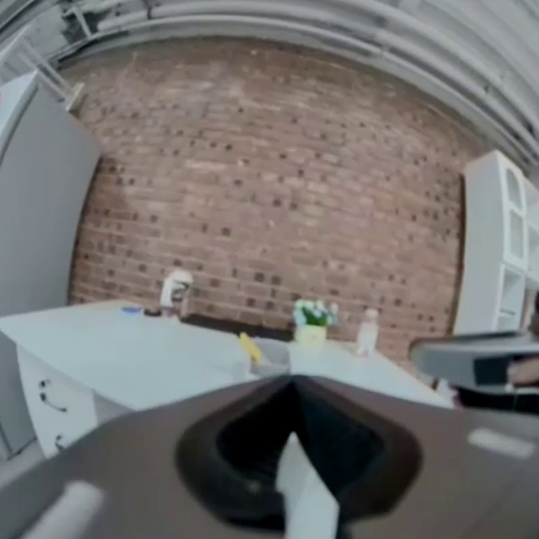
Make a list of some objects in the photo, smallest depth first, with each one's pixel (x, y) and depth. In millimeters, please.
yellow marker: [247, 342], 388 mm
white plastic bottle: [368, 332], 681 mm
yellow flower pot: [313, 336], 743 mm

